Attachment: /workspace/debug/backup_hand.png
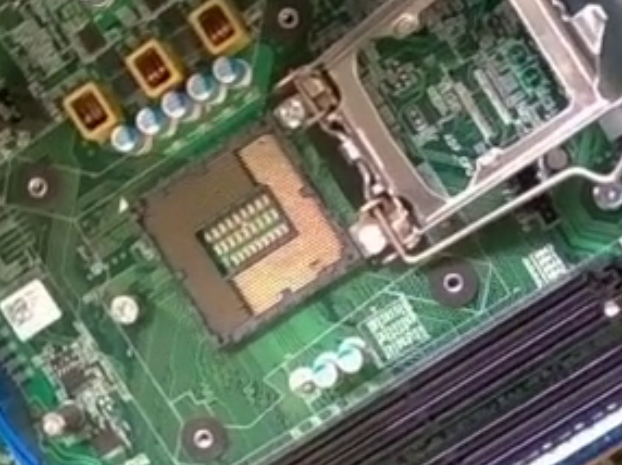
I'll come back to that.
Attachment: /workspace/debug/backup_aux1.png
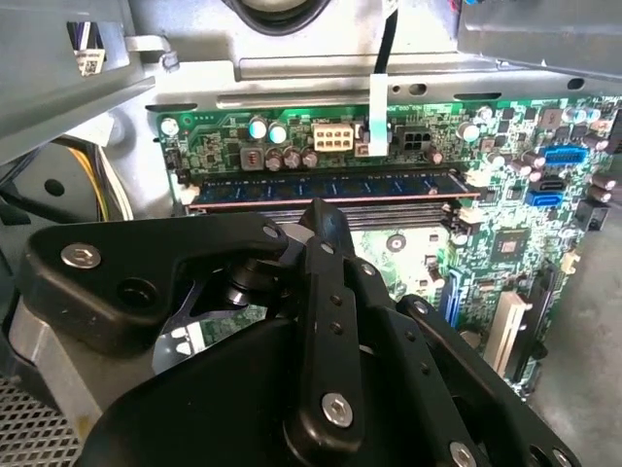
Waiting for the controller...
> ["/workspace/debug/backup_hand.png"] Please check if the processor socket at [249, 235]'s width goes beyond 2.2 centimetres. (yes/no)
yes
